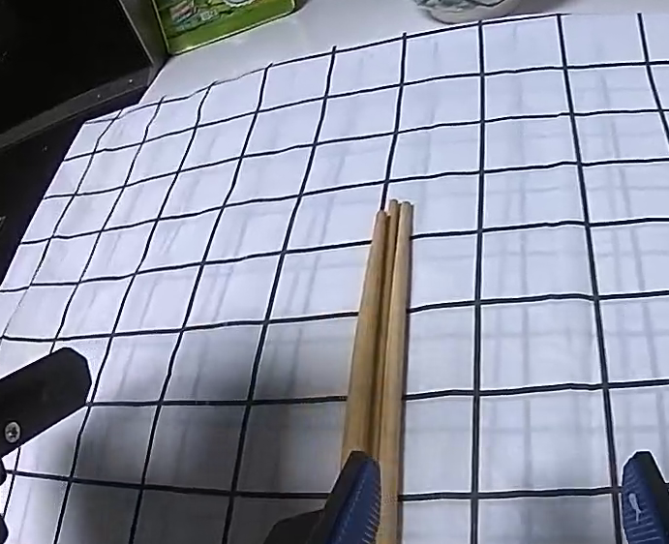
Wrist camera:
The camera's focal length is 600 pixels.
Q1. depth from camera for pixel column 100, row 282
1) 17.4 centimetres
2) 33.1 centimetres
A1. 2

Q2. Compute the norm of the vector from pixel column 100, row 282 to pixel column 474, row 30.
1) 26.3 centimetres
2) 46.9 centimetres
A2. 1

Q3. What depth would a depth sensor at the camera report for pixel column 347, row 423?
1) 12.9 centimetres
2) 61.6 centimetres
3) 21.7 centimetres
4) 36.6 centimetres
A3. 3

